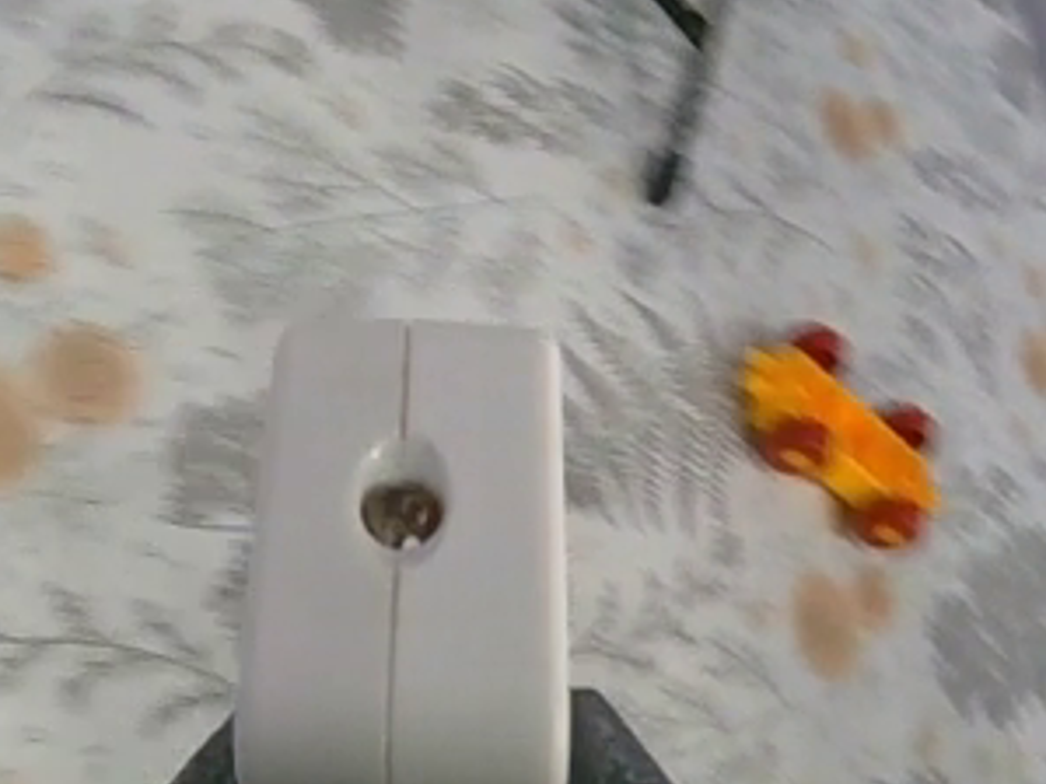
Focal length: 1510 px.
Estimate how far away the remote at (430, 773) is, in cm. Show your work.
Real span ≈ 2.0 cm
Opposite edges: (236, 773), (564, 773)
Span in pixels = 564 − 236 = 328 px
Distance from the camera = focal length × real span / span in pixels = 1510 × 2.0 / 328 = 9.2 cm
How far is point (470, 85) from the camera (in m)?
0.557
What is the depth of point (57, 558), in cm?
39.7
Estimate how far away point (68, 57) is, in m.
0.441
